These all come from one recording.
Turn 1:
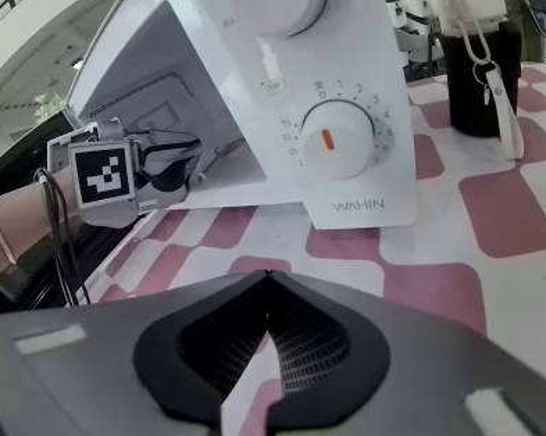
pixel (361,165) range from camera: 99 mm
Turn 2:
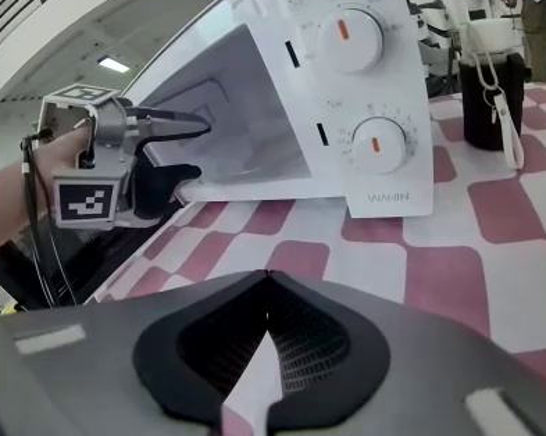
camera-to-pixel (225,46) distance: 178 mm
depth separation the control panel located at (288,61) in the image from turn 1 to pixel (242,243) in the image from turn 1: 152 mm
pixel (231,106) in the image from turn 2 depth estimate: 494 mm
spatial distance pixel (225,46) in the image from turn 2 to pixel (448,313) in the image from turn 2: 321 mm
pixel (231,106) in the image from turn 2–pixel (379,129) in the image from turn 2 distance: 473 mm
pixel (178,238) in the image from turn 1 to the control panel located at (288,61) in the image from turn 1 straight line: 279 mm
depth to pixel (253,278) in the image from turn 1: 105 mm
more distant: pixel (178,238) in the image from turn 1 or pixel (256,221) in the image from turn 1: pixel (178,238) in the image from turn 1
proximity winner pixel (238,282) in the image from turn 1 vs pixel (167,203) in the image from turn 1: pixel (238,282) in the image from turn 1
